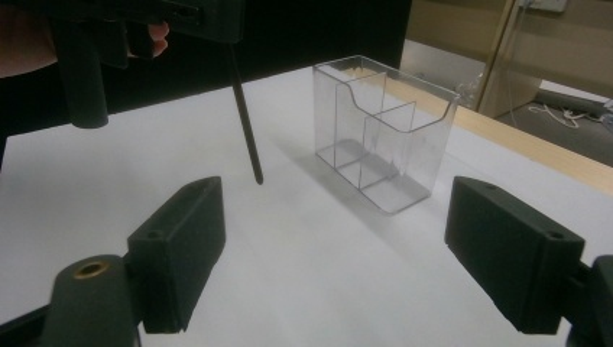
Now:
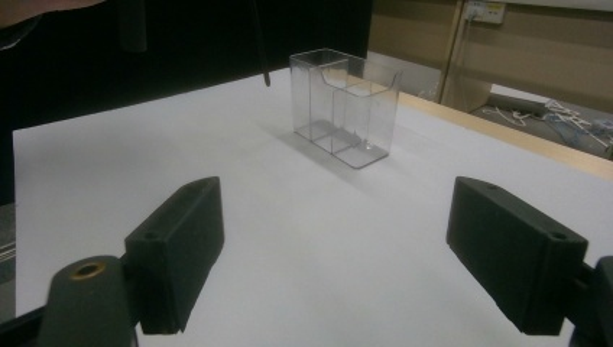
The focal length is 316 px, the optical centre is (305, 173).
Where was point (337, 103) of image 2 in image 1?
[370, 133]
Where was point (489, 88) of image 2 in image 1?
[538, 84]
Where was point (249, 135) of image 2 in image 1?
[262, 155]
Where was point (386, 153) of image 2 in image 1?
[428, 193]
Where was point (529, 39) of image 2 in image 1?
[598, 30]
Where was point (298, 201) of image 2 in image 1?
[312, 260]
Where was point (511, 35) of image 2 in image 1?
[574, 25]
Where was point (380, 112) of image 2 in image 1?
[426, 148]
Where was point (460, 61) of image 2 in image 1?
[509, 54]
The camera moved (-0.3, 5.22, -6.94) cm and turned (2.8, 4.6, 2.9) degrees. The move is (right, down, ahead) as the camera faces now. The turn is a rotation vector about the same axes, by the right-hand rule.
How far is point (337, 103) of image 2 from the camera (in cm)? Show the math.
Match in image 1: (370, 133)
Lens distortion: small
With the camera's turn undone = (370, 133) rotated by (-2.8, -4.6, -2.9) degrees = (342, 146)
Disparity in y = 146 - 103 = 43 px
Pixels from centre = 146 - 173 = -27 px
Depth = (focal length * move down - pixels from centre * move ahead) / disparity = (316 * 5.22 - (-27) * (-6.94)) / 43 = (1649.52 - 187.38) / 43 = 1462.14 / 43 = 34.0 cm
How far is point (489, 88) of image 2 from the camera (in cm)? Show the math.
Match in image 1: (538, 84)
Lens distortion: small
With the camera's turn undone = (538, 84) rotated by (-2.8, -4.6, -2.9) degrees = (494, 94)
Disparity in y = 94 - 88 = 6 px, too small to triangulate
Depth: about 205.0 cm
